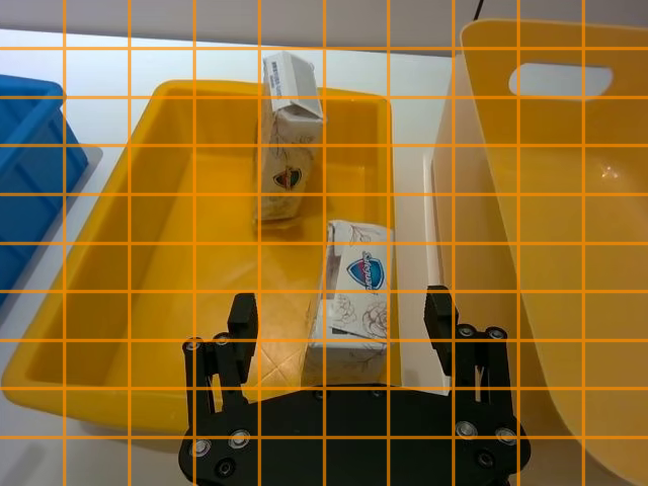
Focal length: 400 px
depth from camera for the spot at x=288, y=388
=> Around 24.9 centimetres
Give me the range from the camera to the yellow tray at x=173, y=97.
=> Around 30.2 centimetres
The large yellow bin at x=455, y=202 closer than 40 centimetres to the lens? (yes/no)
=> Yes
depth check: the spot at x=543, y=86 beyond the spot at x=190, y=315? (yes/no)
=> Yes
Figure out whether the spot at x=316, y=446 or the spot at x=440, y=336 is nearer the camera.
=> The spot at x=316, y=446
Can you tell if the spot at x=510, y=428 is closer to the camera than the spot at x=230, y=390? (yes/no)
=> Yes
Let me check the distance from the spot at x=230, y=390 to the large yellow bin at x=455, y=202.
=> Around 19.0 centimetres
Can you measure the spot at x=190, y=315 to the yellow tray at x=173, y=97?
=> Around 16.6 centimetres
